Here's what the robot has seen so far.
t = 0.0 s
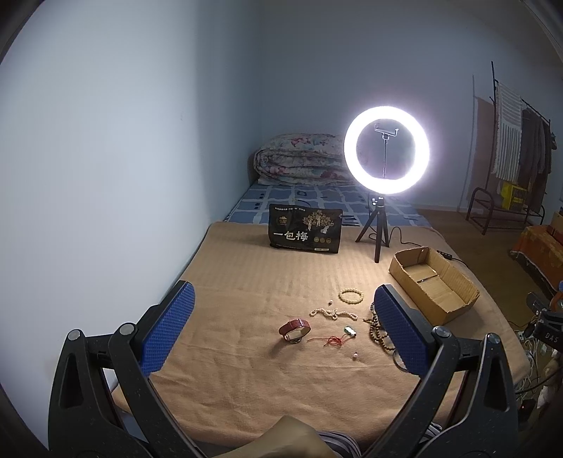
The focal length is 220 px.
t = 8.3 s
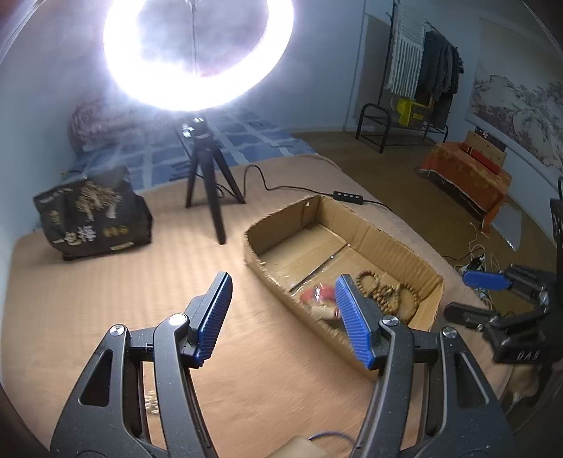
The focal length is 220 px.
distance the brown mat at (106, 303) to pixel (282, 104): 173.4 cm
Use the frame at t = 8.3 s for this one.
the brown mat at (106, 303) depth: 23.0 cm
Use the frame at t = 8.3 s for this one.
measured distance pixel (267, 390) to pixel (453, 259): 102.3 cm
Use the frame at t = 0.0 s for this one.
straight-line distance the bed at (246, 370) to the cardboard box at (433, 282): 55.2 cm
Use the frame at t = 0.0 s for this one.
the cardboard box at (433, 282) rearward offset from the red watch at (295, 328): 13.4 cm
